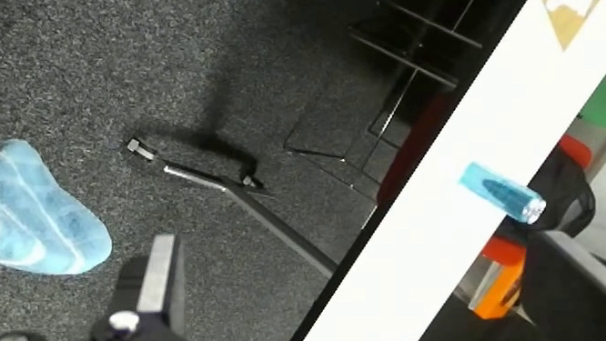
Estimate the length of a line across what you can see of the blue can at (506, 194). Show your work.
Actual size ≈ 16.9 cm
Edges: (465, 168), (540, 215)
Size in the image = sqrt((540 - 465)^2 + (215 - 168)^2) = 89 px
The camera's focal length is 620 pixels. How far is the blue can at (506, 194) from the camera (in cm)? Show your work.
Depth = focal length * actual size / size in the image = 620 * 16.9 / 89 = 117.7 cm
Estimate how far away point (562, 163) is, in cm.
187.8
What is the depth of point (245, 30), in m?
1.732
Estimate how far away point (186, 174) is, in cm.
171.9
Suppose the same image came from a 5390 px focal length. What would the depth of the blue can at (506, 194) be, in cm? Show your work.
Depth = focal length * actual size / size in the image = 5390 * 16.9 / 89 = 1023.5 cm
